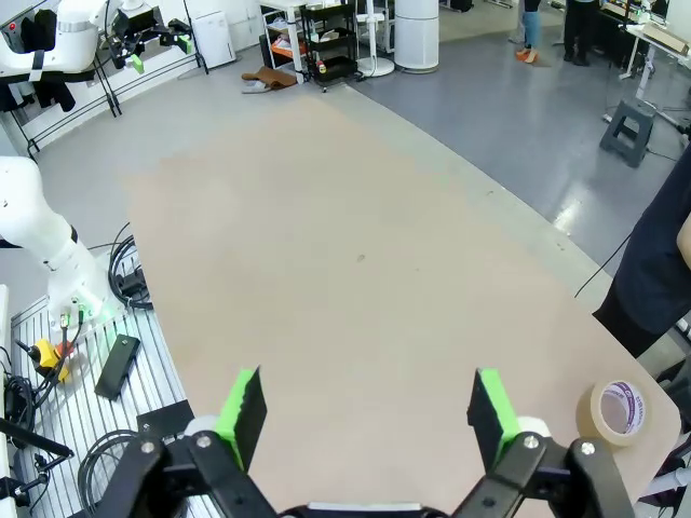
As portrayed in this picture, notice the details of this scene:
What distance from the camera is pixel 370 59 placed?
302.5 cm

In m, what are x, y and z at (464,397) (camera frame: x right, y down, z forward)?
(0.161, 0.175, 0.490)

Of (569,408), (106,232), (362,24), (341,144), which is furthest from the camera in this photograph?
(362,24)

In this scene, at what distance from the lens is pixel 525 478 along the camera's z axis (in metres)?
0.083

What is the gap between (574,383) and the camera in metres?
0.478

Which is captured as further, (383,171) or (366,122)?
(366,122)

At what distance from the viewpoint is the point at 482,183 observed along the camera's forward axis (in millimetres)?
2043

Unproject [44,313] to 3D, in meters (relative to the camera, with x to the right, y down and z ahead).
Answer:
(-0.818, 0.121, 0.814)

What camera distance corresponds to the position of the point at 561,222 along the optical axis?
182.5cm

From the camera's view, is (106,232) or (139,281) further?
(106,232)

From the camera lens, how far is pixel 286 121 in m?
0.960

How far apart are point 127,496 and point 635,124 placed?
314.6cm

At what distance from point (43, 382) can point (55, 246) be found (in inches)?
12.15

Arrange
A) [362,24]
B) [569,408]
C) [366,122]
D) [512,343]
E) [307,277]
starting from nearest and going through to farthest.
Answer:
[569,408] → [512,343] → [307,277] → [366,122] → [362,24]

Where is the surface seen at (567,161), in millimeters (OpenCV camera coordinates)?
(1436, -700, 2155)

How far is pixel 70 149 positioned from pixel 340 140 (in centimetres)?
333.1

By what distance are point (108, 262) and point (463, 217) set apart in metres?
0.874

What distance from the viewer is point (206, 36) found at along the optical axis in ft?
10.215

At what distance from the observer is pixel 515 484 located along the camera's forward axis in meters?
0.082

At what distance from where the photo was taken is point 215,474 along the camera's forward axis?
0.292ft

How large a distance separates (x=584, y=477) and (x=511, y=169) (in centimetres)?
231.7

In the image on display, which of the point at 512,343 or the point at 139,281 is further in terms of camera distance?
the point at 139,281

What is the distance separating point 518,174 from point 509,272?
174.8 cm
